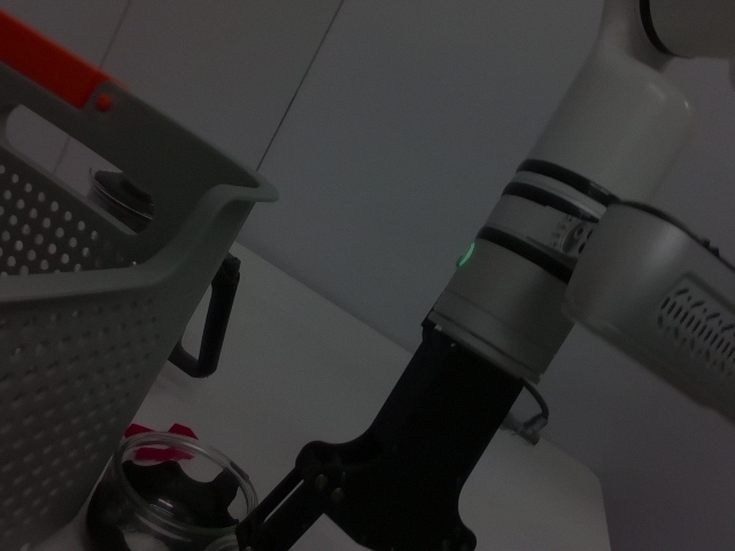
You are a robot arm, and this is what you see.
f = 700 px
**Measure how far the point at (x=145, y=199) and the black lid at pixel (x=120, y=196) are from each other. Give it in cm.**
1.7cm

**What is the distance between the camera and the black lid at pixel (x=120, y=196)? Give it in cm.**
46.7cm

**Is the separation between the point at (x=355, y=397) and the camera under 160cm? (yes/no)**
Yes

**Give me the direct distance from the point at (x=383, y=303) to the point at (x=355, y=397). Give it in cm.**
25.1cm

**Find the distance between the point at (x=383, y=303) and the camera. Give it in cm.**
91.1cm

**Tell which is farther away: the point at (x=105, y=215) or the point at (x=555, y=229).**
The point at (x=105, y=215)

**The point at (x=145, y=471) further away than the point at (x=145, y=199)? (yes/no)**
No

